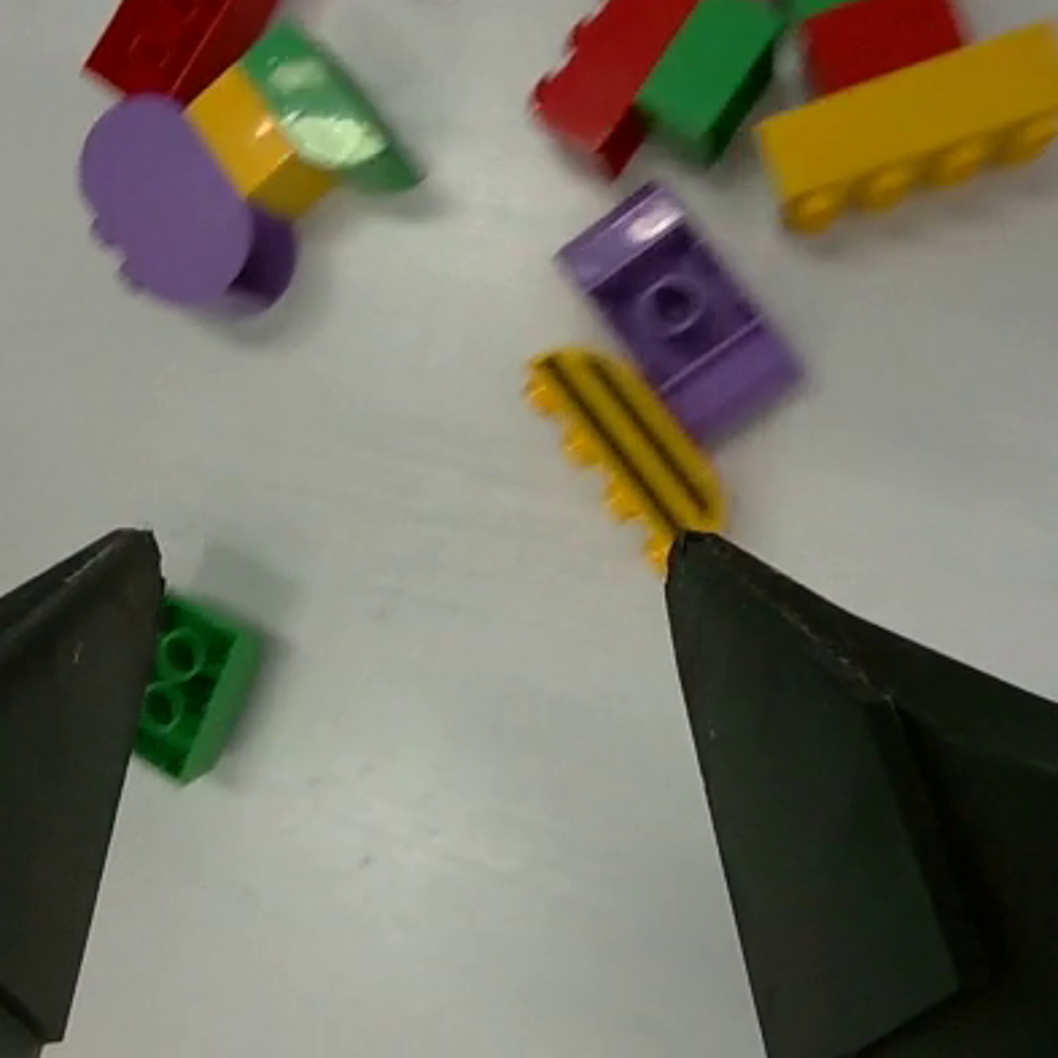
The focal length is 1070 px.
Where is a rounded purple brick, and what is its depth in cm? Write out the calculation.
Position in the image: (197, 249)
Edges: (91, 127), (260, 308)
Span in pixels = √((260 − 91)² + (308 − 127)²) = 248 px
Real span ≈ 6.7 cm
Distance from the camera = focal length × real span ÷ span in pixels = 1070 × 6.7 ÷ 248 = 28.9 cm
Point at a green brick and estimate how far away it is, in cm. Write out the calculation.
Position in the image: (706, 82)
Edges: (666, 141), (760, 4)
Span in pixels = √((760 − 666)² + (141 − 4)²) = 166 px
Real span ≈ 3.7 cm
Distance from the camera = focal length × real span ÷ span in pixels = 1070 × 3.7 ÷ 166 = 23.8 cm
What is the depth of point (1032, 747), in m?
0.072
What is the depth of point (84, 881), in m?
0.119
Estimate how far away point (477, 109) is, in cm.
29.0
